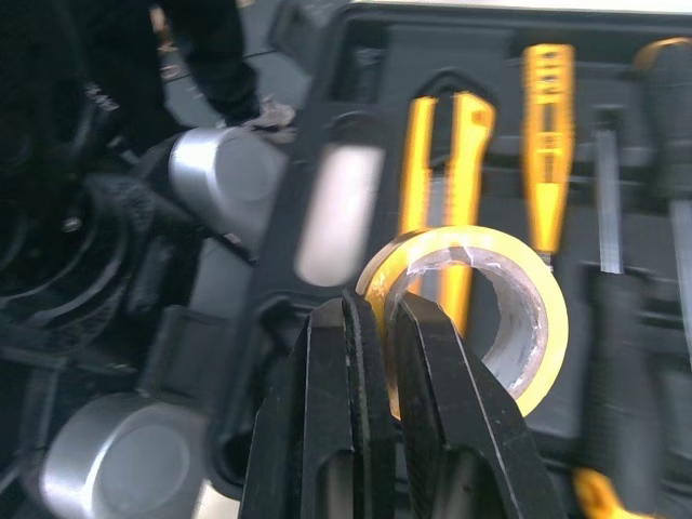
<question>What is the distance between the camera and the spot at pixel <513, 276>?</question>
<answer>Around 3.6 inches.</answer>
<question>what is distance between the spot at pixel <369, 147> and the tape roll at <542, 323></question>
<answer>Around 5.3 inches.</answer>
<question>What distance is the tape roll at <542, 323> from the camera at?</question>
<answer>Around 3.5 inches.</answer>
